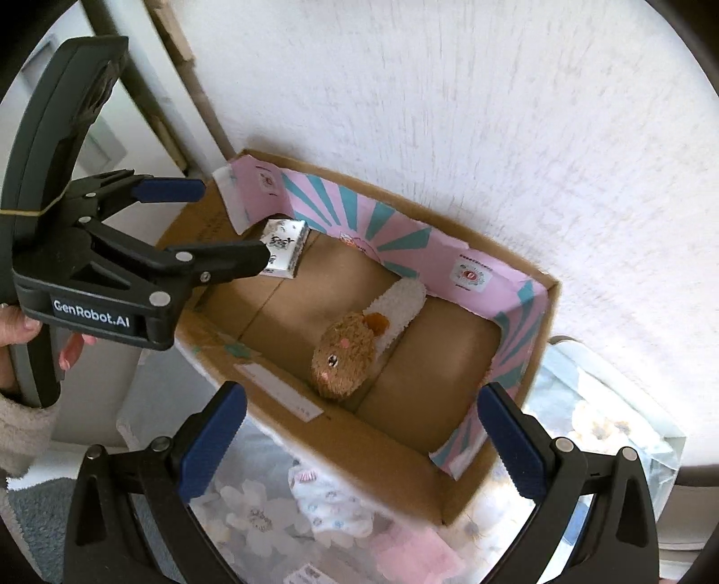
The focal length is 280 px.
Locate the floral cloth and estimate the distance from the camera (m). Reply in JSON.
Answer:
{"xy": [252, 517], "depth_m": 0.183}

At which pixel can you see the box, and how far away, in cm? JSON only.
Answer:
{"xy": [279, 400], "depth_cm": 17.1}

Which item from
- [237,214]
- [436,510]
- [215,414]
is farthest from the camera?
[237,214]

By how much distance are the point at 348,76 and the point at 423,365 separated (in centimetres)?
21.5

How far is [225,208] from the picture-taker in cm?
23.3

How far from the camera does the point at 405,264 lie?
22.5 cm

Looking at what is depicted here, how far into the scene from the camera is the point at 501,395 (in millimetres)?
89

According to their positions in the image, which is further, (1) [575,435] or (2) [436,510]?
(1) [575,435]

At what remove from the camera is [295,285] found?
0.861 ft

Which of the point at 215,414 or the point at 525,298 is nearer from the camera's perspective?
the point at 215,414

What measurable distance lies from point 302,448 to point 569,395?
0.226 m

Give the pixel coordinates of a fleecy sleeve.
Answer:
(23, 431)

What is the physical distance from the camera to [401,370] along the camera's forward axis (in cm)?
22.5

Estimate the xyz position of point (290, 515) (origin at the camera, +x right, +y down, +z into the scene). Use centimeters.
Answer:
(-6.1, 18.7, 18.2)

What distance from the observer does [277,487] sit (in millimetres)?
194

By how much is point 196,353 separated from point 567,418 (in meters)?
0.308

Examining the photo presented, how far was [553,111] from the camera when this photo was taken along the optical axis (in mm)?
67

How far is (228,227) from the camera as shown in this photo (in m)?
0.247

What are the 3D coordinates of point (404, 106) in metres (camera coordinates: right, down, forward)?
(0.021, -0.095, 0.109)

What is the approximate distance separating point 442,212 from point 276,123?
0.138 m
